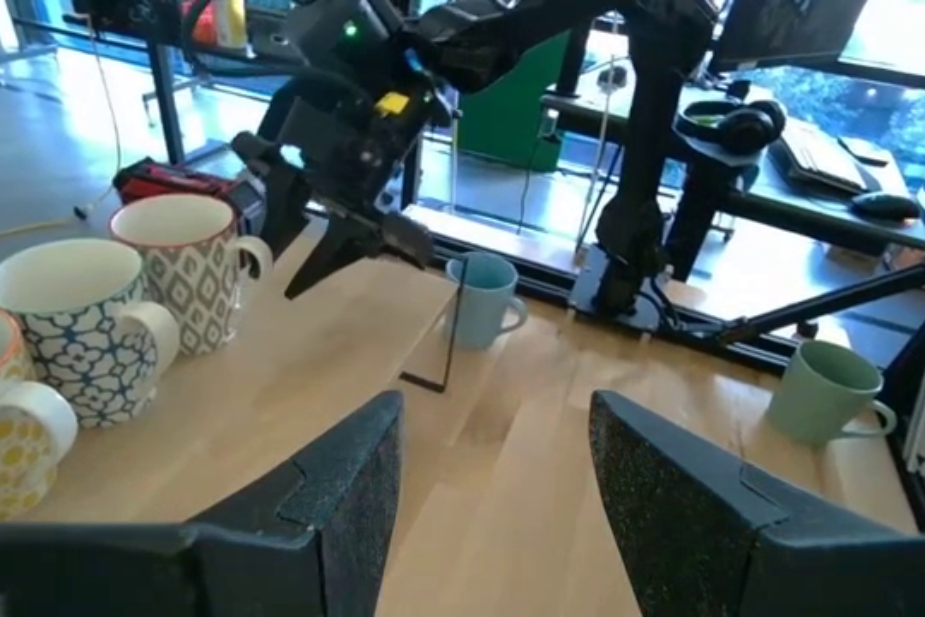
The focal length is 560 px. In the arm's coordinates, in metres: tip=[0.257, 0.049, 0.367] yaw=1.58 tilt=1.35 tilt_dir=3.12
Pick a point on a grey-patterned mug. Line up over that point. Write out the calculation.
Grey-patterned mug: pixel (177, 228)
Spot straight below the gripper: below the image
Error right in the image ≈ -0.187 m
Error up in the image ≈ 0.285 m
Image right, in the arm's axes = (cos(yaw), sin(yaw)) = (cos(1.58), sin(1.58)) = (-0.009, 1.000)
Image up, in the arm's axes = (-sin(yaw), cos(yaw)) = (-1.000, -0.009)
Move = error right × image right + error up × image up = -0.187 × (-0.009, 1.000) + 0.285 × (-1.000, -0.009) = (-0.283, -0.190) m
Target = tip + move = (0.257, 0.049) + (-0.283, -0.190) = (-0.026, -0.141) m
Length of the move = √((-0.283)² + (-0.190)²) = 0.341 m
Lined up before moving (within 0.02 m)? 0.341 ≥ 0.02, so no
